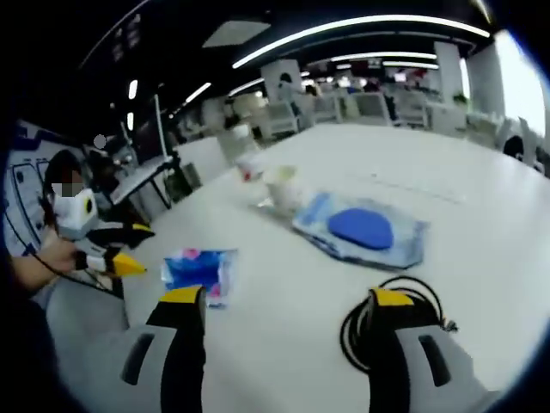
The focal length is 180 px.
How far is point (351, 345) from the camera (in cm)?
13.8
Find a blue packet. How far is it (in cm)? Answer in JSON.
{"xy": [209, 268], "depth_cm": 23.8}
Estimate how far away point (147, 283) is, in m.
0.27
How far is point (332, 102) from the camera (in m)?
2.48
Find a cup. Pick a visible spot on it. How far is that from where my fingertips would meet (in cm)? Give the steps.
Where the fingertips would meet: pixel (298, 283), depth ≈ 12.8 cm
Cup: pixel (287, 191), depth ≈ 30.6 cm
Forward = object depth - fingertip depth = 30.6 - 12.8 = 17.8 cm
Right of the fingertips ≈ -0.5 cm
Down from the fingertips ≈ -8.6 cm
Straight-line distance = √(forward² + right² + down²) = √(17.8² + (-0.5)² + (-8.6)²) = 19.8 cm
